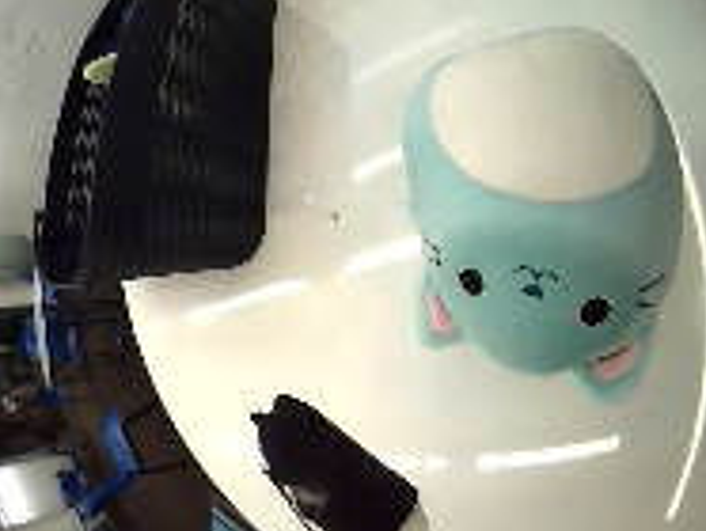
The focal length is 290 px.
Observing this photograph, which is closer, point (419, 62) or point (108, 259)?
point (108, 259)

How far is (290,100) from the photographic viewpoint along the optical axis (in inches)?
8.62

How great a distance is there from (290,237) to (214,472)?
0.287 meters

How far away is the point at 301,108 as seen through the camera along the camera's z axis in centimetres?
21.3

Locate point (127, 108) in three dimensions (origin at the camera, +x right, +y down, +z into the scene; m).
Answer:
(-0.113, -0.087, 0.109)

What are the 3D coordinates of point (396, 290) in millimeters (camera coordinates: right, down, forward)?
(27, 15, 176)

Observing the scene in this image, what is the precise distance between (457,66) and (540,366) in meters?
0.106

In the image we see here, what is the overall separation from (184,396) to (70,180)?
32.5cm

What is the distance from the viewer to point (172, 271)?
16.9 centimetres

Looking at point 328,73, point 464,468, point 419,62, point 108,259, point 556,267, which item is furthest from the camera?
point 328,73

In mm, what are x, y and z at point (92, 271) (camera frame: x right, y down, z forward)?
(-130, 0, 106)

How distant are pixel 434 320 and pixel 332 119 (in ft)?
0.521

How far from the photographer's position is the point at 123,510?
2.280m

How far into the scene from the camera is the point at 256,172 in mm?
210

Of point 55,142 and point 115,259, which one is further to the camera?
point 55,142

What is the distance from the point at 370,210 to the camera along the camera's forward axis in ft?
0.609

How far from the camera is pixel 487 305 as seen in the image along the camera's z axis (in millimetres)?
94

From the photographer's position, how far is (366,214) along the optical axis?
0.612 ft

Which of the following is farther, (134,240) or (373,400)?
(373,400)

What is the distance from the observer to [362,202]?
0.188m

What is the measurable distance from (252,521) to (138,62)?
1.369 ft

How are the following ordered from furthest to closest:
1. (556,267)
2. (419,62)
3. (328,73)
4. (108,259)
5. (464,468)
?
(328,73) > (419,62) > (464,468) > (108,259) > (556,267)

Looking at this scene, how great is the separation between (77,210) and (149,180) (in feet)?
0.933
